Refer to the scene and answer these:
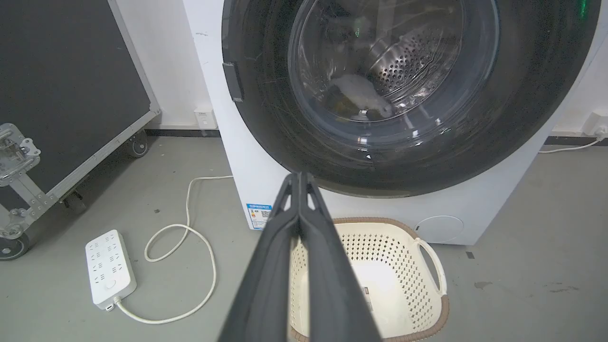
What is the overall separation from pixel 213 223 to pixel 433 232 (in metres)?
0.637

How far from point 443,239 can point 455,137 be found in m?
0.336

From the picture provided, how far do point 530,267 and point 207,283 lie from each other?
0.826m

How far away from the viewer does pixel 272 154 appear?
448 mm

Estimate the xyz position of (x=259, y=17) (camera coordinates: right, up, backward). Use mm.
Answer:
(-61, 207, -319)

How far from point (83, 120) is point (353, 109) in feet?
2.932

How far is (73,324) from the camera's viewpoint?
52.6 centimetres

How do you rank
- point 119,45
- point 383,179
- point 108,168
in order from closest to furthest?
point 383,179 < point 119,45 < point 108,168

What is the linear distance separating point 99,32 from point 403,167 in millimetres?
1086

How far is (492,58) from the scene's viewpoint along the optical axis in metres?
0.313

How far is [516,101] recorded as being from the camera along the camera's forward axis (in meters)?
0.318

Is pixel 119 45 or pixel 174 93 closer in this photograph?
pixel 119 45

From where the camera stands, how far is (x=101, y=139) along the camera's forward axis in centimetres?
82.2

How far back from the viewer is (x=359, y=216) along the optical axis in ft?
1.878

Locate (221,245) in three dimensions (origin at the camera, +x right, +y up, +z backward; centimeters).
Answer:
(-23.7, -23.5, -67.2)

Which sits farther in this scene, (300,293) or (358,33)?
(300,293)

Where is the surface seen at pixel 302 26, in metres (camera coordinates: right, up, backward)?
(0.000, 0.210, -0.346)

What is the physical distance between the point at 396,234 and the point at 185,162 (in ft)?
2.952

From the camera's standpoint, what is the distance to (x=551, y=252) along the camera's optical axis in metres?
0.582

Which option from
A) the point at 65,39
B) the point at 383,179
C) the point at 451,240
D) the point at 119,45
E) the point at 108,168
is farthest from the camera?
the point at 108,168

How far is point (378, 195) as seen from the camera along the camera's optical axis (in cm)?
46.3

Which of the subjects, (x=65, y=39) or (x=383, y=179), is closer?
(x=383, y=179)

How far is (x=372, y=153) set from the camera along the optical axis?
43.1cm
